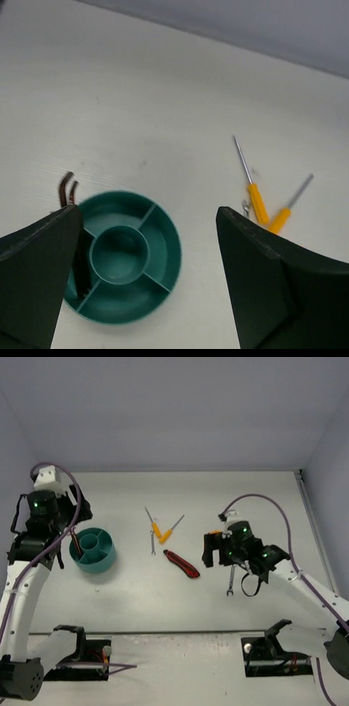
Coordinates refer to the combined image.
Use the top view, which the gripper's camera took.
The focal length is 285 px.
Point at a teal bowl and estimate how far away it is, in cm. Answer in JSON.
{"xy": [174, 243], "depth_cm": 35.2}
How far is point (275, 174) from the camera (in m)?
0.498
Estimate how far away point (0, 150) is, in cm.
41.8
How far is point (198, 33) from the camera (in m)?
0.564
